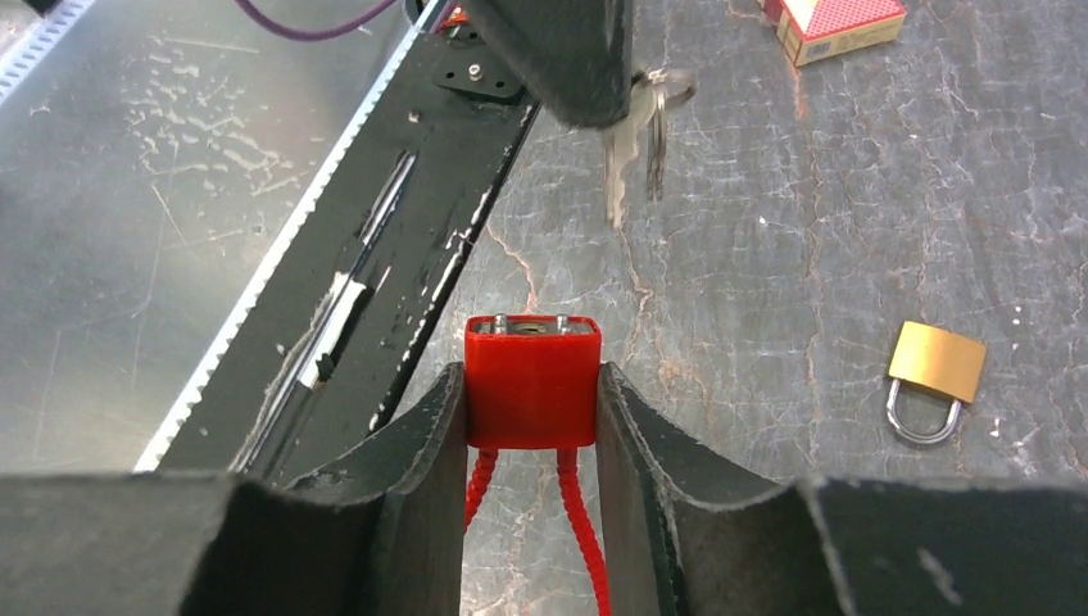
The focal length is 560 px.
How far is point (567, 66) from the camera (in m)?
0.099
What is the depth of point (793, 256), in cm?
30.9
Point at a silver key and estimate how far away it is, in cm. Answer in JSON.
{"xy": [621, 134], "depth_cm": 10.8}
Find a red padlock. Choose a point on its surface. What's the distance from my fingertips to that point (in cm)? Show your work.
Where the fingertips would meet: at (535, 372), depth: about 15.0 cm
Red padlock: at (530, 352), depth: about 13.2 cm
Ahead = object depth - fingertip depth = 13.2 - 15.0 = -1.8 cm
Right of the fingertips: about -0.1 cm
Down from the fingertips: about -0.7 cm
Total distance = sqrt(ahead^2 + right^2 + down^2) = sqrt((-1.8)^2 + (-0.1)^2 + (-0.7)^2) = 1.9 cm
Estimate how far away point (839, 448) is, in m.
0.266
